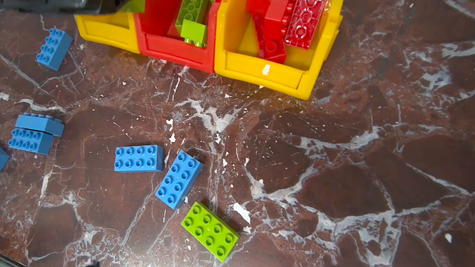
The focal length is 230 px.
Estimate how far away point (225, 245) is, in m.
0.255
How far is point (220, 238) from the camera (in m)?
0.258
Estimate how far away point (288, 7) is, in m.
0.259
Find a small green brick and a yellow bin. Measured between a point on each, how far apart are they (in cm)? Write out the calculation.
Small green brick: pixel (209, 230), depth ~ 26.4 cm
Yellow bin: pixel (290, 78), depth ~ 25.7 cm
Offset in the image plane ~ 18.7 cm
Depth offset = 26.4 - 25.7 = 0.7 cm
Straight-line distance = sqrt(offset in the image plane**2 + depth offset**2) = sqrt(18.7**2 + 0.7**2) = 18.7 cm
